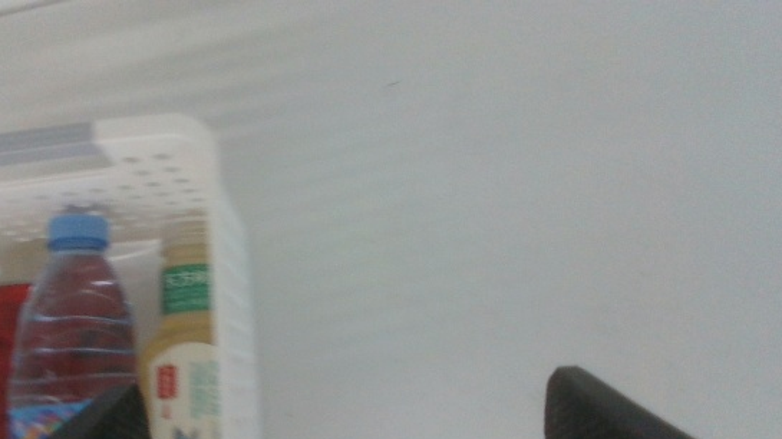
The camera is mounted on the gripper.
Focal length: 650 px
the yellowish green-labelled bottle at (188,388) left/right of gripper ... Left.
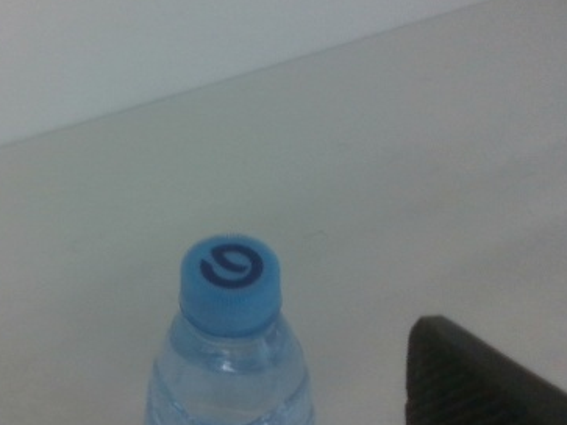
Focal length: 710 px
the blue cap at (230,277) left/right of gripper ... Right.
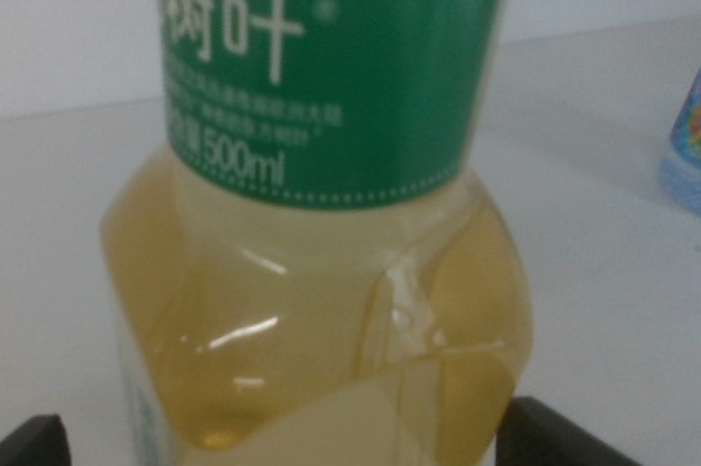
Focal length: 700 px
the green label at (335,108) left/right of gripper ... Right.
